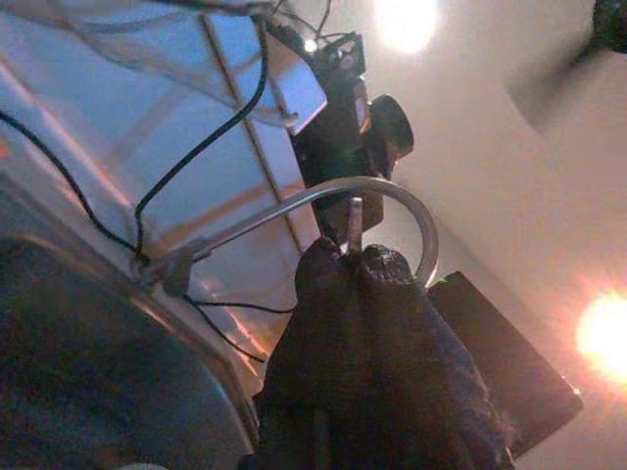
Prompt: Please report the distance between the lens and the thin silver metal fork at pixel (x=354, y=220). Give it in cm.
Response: around 10.2 cm

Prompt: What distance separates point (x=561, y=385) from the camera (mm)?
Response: around 573 mm

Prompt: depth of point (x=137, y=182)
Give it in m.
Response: around 0.429 m

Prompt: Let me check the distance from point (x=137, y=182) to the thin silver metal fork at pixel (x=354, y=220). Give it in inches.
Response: around 15.3 in

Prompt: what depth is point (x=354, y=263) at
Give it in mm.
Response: around 85 mm

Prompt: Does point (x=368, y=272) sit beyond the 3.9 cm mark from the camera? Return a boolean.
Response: true

